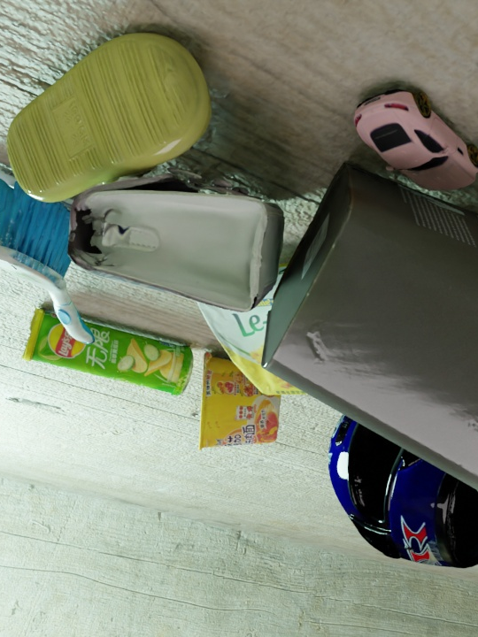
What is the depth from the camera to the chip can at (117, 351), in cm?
110.1
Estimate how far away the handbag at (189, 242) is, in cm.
65.7
